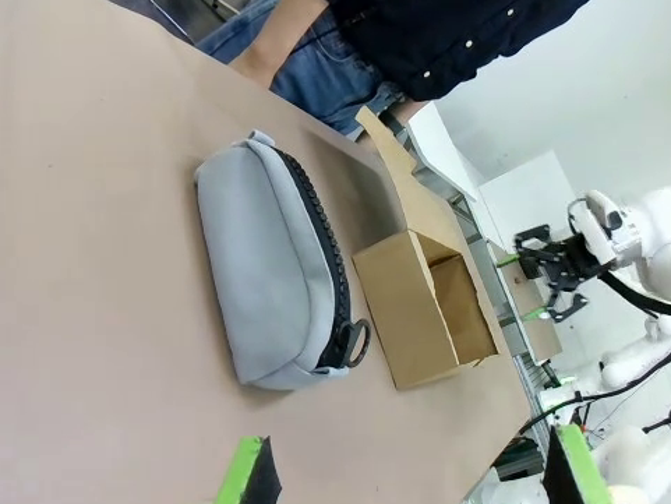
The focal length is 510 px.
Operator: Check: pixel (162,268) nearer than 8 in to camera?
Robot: no
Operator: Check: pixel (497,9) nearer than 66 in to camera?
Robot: yes
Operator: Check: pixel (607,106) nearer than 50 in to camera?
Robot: no
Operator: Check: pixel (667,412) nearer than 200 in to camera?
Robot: yes
